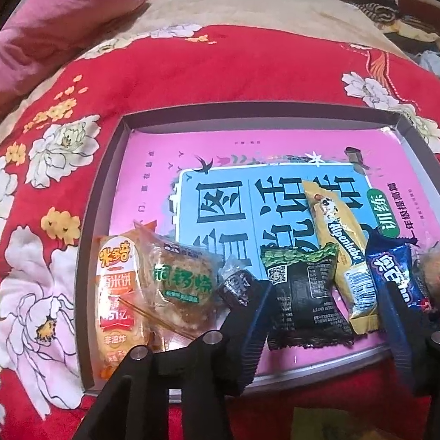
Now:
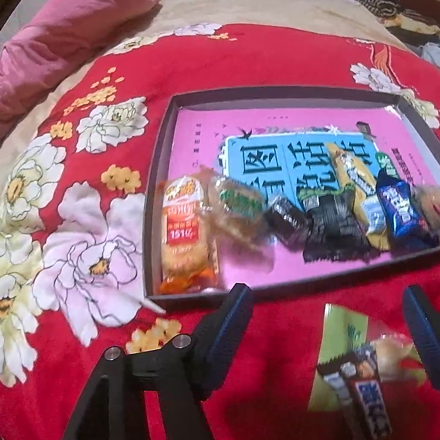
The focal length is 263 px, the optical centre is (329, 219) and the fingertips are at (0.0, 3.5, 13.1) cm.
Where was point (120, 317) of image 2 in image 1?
[66, 401]
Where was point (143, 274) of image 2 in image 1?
[79, 360]
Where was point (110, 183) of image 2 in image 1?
[50, 230]
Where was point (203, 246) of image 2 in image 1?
[139, 336]
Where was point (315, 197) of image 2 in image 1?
[283, 267]
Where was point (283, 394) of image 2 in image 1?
out of view
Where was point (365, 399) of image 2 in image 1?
out of view
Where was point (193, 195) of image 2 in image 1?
[128, 262]
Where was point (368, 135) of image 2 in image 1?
[358, 165]
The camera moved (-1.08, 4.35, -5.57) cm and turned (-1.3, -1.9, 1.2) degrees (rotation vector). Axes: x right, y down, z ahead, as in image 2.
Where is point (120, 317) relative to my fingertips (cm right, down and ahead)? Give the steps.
In image 1: (66, 401)
Lens distortion: too large to triangulate
Estimated depth ≈ 12.5 cm
Right of the camera ≈ -14.1 cm
Down from the camera ≈ 6.6 cm
From the fingertips = (right, down, depth) − fingertips = (-14.1, 6.6, 12.5) − (0.0, 3.5, 13.1) = (-14.1, 3.1, -0.6) cm
Is that point where the fingertips would close? no
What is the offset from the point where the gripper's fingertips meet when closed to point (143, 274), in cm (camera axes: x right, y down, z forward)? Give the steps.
In image 1: (79, 360)
Lens distortion: too large to triangulate
Estimated depth ≈ 13.4 cm
Right of the camera ≈ -11.9 cm
Down from the camera ≈ 3.5 cm
From the fingertips = (right, down, depth) − fingertips = (-11.9, 3.5, 13.4) − (0.0, 3.5, 13.1) = (-11.9, 0.0, 0.3) cm
Is that point where the fingertips would close? no
